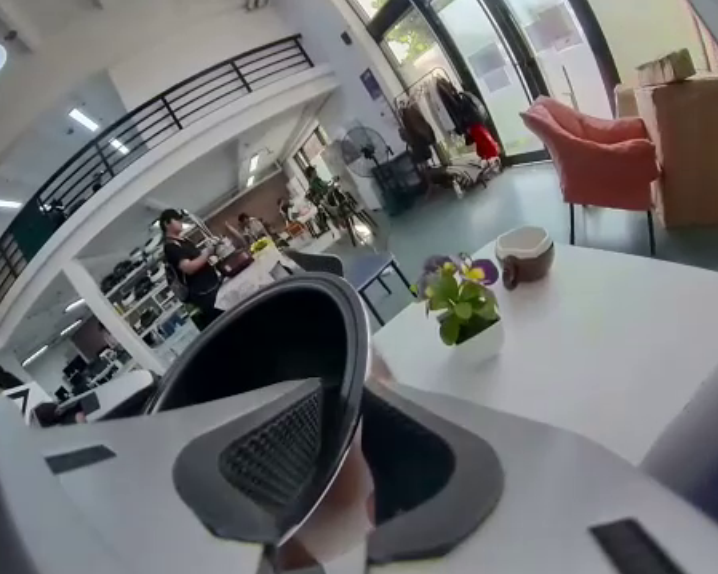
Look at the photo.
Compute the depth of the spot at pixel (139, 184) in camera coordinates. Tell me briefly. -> The depth is 2.56 m.
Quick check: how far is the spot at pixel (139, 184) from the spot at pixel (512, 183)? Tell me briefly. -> Approximately 4.98 m.
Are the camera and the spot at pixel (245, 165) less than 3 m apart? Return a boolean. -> false
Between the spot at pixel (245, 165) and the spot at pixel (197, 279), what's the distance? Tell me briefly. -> Somewhere around 3.93 m.
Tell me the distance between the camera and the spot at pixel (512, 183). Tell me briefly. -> Depth: 2.36 m.
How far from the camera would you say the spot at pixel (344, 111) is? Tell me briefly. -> I'd say 3.87 m.
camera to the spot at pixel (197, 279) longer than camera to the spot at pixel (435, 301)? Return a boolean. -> true
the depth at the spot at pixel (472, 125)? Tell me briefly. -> About 2.27 m.
